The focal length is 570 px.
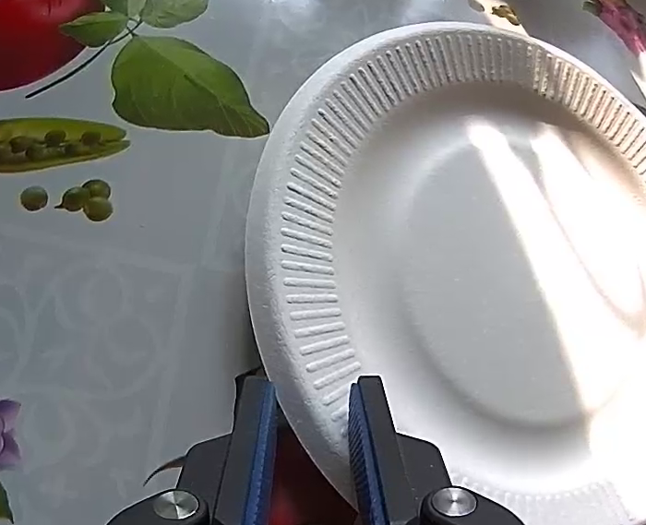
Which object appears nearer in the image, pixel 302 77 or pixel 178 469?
pixel 178 469

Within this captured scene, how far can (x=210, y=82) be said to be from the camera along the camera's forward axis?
16.6 cm

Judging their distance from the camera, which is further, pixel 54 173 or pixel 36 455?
pixel 54 173

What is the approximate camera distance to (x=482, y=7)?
219 millimetres

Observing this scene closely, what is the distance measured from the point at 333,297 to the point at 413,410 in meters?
0.036

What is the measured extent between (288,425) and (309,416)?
1.5cm

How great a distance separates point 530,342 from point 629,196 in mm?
76

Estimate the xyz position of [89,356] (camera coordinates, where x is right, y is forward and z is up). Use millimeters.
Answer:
(-57, 129, -23)

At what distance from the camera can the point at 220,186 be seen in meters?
0.155

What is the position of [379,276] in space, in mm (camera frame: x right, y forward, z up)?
(15, 152, -4)

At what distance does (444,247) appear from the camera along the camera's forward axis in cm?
16.2

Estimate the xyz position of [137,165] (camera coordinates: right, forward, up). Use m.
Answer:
(-0.051, 0.150, 0.027)

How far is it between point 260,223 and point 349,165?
0.033 meters

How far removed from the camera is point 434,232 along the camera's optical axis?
6.40 inches

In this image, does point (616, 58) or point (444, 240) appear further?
point (616, 58)

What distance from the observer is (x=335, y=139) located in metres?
0.153

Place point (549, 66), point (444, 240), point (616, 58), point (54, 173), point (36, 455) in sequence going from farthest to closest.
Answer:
1. point (616, 58)
2. point (549, 66)
3. point (444, 240)
4. point (54, 173)
5. point (36, 455)

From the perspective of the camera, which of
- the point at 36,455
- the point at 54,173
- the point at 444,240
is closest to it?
the point at 36,455

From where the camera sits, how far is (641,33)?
26.3 cm

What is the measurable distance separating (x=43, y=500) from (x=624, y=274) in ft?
0.624

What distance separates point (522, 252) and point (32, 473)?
15.2 centimetres

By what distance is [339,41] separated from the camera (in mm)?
187

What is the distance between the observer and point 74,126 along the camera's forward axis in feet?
0.485
